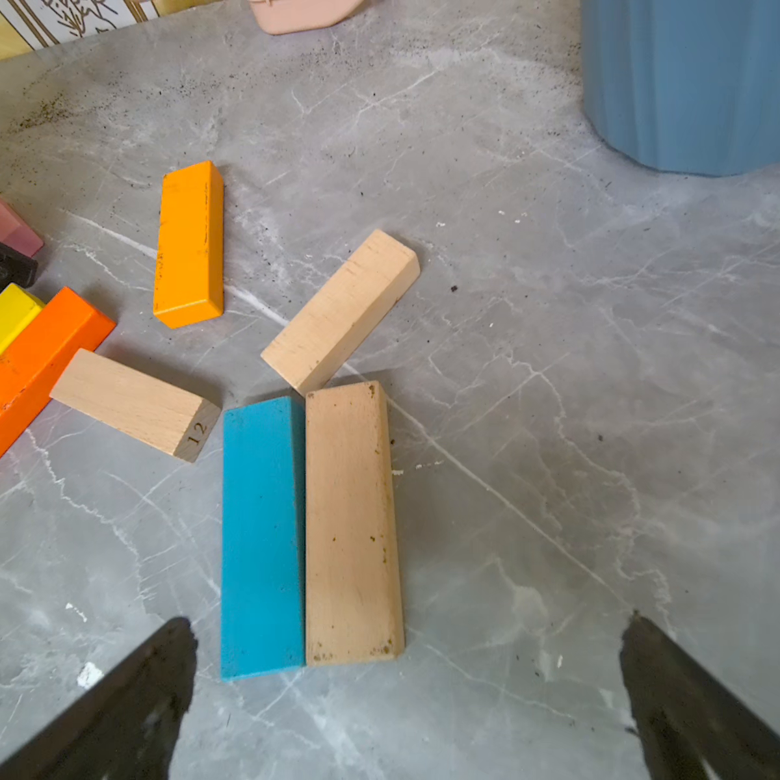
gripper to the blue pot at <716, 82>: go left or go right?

Right

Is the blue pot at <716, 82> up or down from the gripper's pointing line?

Up

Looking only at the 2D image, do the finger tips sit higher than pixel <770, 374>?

No

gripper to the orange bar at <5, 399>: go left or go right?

Left

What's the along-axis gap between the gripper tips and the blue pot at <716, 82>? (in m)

0.118 m

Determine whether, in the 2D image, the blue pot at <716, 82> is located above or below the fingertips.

Above

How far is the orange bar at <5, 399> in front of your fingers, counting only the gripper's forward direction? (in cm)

11.6 cm

